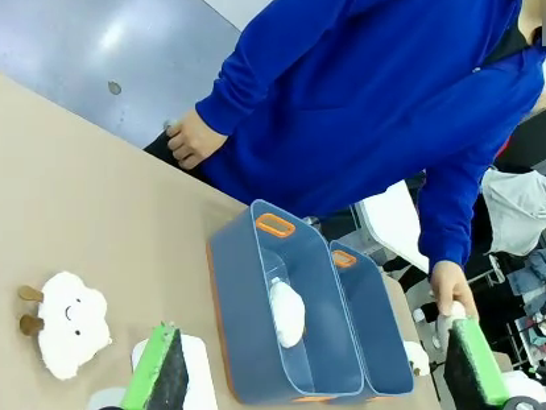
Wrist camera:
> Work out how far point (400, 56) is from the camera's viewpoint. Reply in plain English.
From where the picture was taken, point (400, 56) is about 66.3 cm away.
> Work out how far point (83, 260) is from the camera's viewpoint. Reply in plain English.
From where the picture was taken, point (83, 260) is about 49.9 cm away.
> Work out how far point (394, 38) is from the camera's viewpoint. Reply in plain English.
From where the picture was taken, point (394, 38) is about 65.2 cm away.
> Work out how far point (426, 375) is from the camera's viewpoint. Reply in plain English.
From where the picture was taken, point (426, 375) is about 109.0 cm away.
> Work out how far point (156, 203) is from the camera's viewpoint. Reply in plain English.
From where the picture was taken, point (156, 203) is about 64.1 cm away.
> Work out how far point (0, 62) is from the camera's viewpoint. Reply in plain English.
From where the picture was taken, point (0, 62) is about 147.2 cm away.
